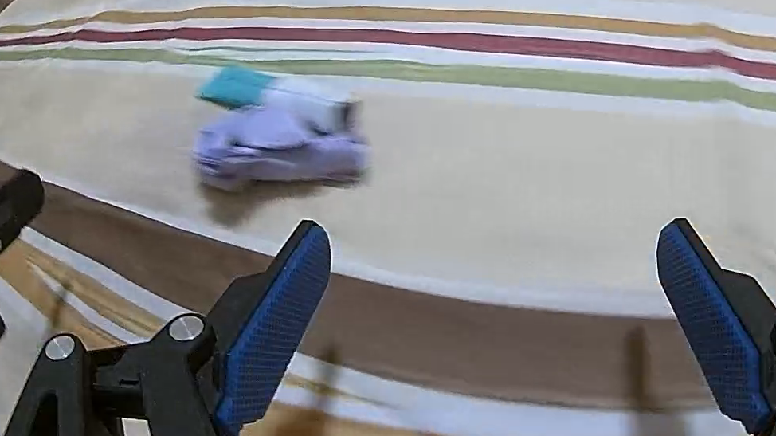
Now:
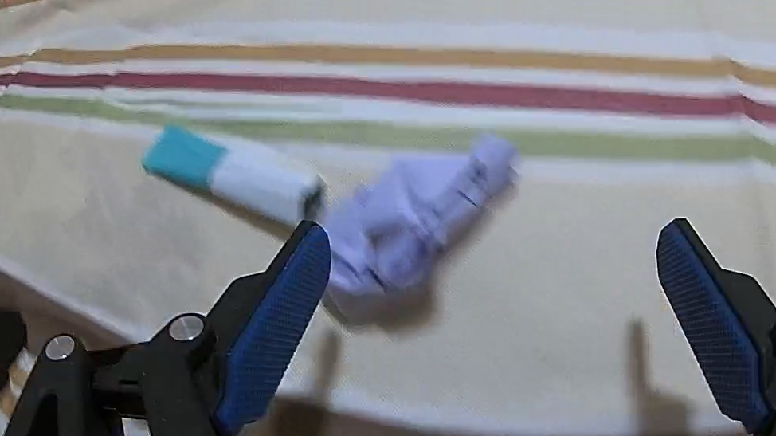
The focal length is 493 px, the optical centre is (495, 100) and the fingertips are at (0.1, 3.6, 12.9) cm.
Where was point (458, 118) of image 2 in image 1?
[477, 61]
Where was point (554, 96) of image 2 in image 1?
[559, 46]
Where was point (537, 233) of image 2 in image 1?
[537, 147]
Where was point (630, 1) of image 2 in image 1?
out of view
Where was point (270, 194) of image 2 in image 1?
[314, 105]
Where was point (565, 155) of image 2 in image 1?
[564, 90]
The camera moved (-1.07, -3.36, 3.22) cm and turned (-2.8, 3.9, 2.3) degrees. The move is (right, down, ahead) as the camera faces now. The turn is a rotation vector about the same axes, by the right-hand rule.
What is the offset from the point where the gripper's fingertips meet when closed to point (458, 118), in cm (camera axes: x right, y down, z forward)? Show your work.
Same point in image 1: (477, 61)
Lens distortion: small
Without the rotation = (477, 61) rotated by (2.8, -3.9, -2.3) degrees = (441, 38)
Shift in y = 38 − 118 = -80 px
Pixels from centre = 38 − 100 = -62 px
Depth = (focal length × move down − pixels from centre × move ahead) / shift = (493 × (-3.36) − (-62) × 3.22) / (-80) = (-1656.48 − (-199.64)) / (-80) = -1456.84 / (-80) = 18.2 cm
Right of the camera = (x − centre x) × depth / focal length = (458 − 495) × 18.2 / 493 = -1.4 cm
Down from the camera = (y − centre y) × depth / focal length = (118 − 100) × 18.2 / 493 = 0.7 cm
From the fingertips = (right, down, depth) − fingertips = (-1.4, 0.7, 18.2) − (0.1, 3.6, 12.9) = (-1.5, -2.9, 5.3) cm
Is that point where the fingertips would close? no
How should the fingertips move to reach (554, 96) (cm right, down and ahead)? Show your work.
Same point in image 1: (559, 46)
Lens distortion: small
Without the rotation = (559, 46) rotated by (2.8, -3.9, -2.3) degrees = (523, 20)
Shift in y = 20 − 96 = -76 px
Pixels from centre = 20 − 100 = -80 px
Depth = (focal length × move down − pixels from centre × move ahead) / shift = (493 × (-3.36) − (-80) × 3.22) / (-76) = (-1656.48 − (-257.6)) / (-76) = -1398.88 / (-76) = 18.4 cm
Right of the camera = (x − centre x) × depth / focal length = (554 − 495) × 18.4 / 493 = 2.2 cm
Down from the camera = (y − centre y) × depth / focal length = (96 − 100) × 18.4 / 493 = -0.1 cm
From the fingertips = (right, down, depth) − fingertips = (2.2, -0.1, 18.4) − (0.1, 3.6, 12.9) = (2.1, -3.7, 5.5) cm
Is that point where the fingertips would close? no
